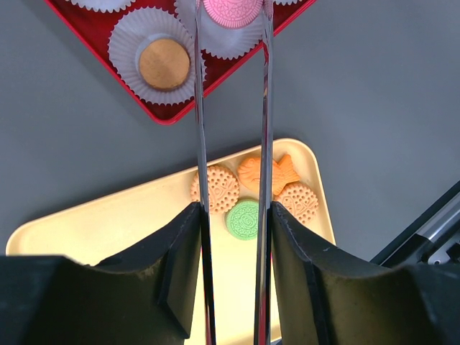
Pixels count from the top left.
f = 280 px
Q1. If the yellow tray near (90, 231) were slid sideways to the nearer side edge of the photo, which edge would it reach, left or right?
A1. left

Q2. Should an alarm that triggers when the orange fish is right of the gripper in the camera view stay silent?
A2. no

